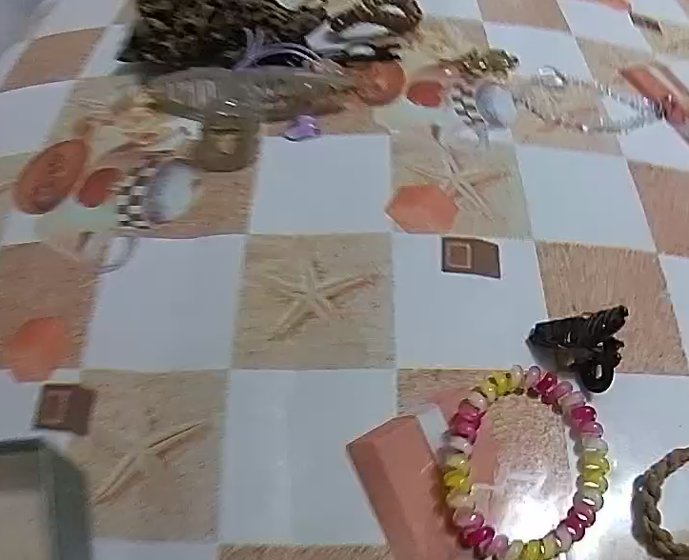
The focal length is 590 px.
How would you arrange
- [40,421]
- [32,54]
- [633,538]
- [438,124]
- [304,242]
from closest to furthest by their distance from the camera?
[633,538] < [40,421] < [304,242] < [438,124] < [32,54]

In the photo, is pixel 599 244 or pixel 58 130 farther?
pixel 58 130

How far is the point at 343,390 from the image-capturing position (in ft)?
0.702

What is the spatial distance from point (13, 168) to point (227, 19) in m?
0.141

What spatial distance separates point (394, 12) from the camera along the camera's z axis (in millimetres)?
359

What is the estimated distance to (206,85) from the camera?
0.285m

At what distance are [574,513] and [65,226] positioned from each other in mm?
254

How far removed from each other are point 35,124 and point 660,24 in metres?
0.451

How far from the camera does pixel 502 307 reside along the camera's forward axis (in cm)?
23.6

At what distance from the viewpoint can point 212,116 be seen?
0.278 m

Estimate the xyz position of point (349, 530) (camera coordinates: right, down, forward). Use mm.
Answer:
(1, 84, 184)

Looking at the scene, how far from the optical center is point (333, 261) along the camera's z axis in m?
0.248

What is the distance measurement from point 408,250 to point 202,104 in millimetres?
133

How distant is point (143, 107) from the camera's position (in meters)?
0.310

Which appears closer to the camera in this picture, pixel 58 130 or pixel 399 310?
pixel 399 310

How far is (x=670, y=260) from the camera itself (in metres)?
0.254

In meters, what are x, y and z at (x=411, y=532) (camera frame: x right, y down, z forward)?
(0.022, 0.085, 0.184)

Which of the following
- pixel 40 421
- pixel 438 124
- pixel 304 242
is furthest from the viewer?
pixel 438 124

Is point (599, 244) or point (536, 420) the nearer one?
point (536, 420)

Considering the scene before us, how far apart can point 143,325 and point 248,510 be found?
89mm

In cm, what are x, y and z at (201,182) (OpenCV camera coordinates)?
(-6.8, -4.9, 27.6)

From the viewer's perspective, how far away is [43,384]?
0.215 m

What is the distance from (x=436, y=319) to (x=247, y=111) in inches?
5.57
